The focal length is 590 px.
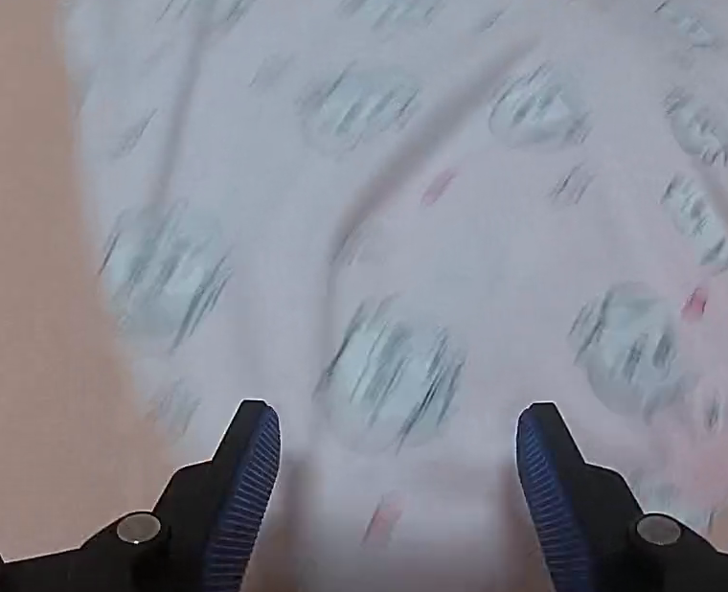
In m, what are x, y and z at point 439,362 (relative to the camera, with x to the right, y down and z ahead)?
(0.024, 0.021, 0.188)

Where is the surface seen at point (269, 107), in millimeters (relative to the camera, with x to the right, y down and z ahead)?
(-38, -75, 229)

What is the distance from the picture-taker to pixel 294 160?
0.717ft

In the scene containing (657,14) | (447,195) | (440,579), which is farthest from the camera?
(657,14)

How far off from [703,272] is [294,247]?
0.522ft

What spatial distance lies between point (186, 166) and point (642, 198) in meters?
0.181

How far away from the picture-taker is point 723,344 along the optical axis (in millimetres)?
199

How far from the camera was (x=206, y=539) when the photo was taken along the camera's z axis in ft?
0.267

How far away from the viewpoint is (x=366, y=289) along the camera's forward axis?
19.7 centimetres

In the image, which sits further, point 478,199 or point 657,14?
point 657,14

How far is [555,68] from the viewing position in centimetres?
25.5

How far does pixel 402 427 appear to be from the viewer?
179 millimetres

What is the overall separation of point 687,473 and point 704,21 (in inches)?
11.19

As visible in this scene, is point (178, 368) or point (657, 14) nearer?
point (178, 368)

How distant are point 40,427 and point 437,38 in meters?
0.229

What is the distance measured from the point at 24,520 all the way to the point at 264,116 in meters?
0.172

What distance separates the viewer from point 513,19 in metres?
0.269

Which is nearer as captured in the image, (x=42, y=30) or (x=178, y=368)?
(x=178, y=368)

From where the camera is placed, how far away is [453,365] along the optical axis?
188 millimetres

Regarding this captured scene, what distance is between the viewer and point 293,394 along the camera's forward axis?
0.181 metres

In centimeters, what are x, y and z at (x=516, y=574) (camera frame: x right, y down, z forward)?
(4.5, 8.5, 16.3)

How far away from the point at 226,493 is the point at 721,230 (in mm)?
224

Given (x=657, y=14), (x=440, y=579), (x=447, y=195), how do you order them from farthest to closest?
(x=657, y=14)
(x=447, y=195)
(x=440, y=579)
